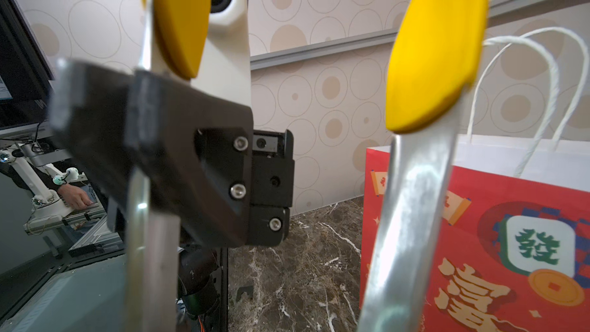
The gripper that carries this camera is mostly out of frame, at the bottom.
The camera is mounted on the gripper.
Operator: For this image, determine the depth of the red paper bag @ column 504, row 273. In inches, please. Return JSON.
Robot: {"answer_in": 7}
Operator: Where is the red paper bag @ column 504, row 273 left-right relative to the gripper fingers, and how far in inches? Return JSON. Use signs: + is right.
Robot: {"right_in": 8}
